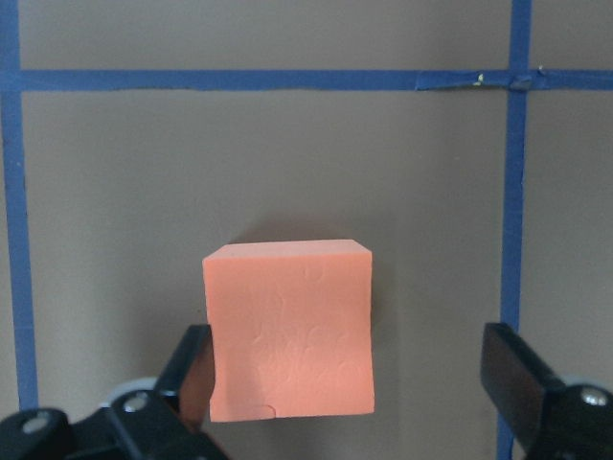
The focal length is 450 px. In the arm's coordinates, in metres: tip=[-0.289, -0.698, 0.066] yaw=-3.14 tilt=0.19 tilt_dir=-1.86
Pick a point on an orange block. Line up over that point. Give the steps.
Orange block: pixel (288, 331)
Where the gripper would land: (346, 336)
Error right in the image ≈ -0.021 m
Error up in the image ≈ 0.002 m
Image right, in the arm's axes = (cos(yaw), sin(yaw)) = (cos(-3.14), sin(-3.14)) = (-1.000, -0.002)
Image up, in the arm's axes = (-sin(yaw), cos(yaw)) = (0.002, -1.000)
Move = error right × image right + error up × image up = -0.021 × (-1.000, -0.002) + 0.002 × (0.002, -1.000) = (0.021, -0.002) m
New position = tip + move = (-0.289, -0.698) + (0.021, -0.002) = (-0.268, -0.700) m
Length of the move = √(0.021² + (-0.002)²) = 0.021 m
Lined up before moving (within 0.02 m)? 0.021 ≥ 0.02, so no
